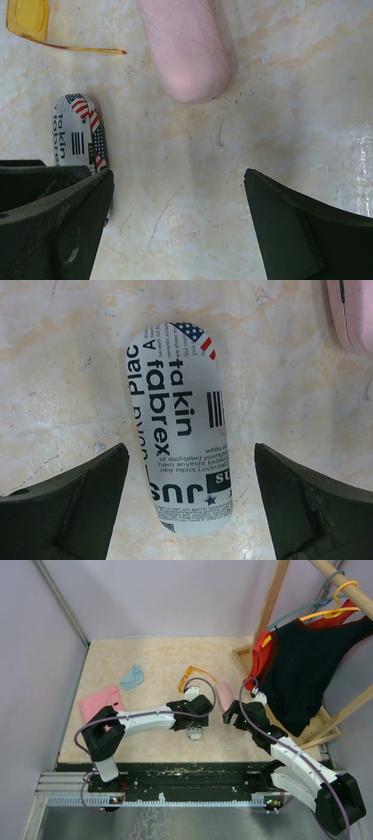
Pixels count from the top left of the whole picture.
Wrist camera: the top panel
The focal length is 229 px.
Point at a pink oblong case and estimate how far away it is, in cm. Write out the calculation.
Position in the image: (183, 46)
Edge pixels: (152, 57), (219, 35)
Size in the image = √((219 - 152)² + (57 - 35)²) = 71 px
Physical size ≈ 5.9 cm
Depth = focal length · physical size / size in the image = 229 · 5.9 / 71 = 19.0 cm
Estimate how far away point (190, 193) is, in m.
0.223
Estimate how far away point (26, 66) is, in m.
0.329
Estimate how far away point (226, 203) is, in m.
0.208
